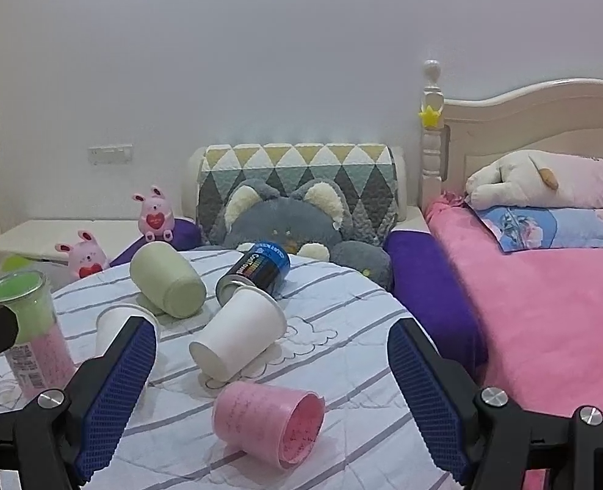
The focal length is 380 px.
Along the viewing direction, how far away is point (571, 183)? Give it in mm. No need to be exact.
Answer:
The depth is 1023 mm.
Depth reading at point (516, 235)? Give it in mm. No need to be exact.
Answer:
About 943 mm.
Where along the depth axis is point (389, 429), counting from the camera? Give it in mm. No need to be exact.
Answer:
About 290 mm from the camera.
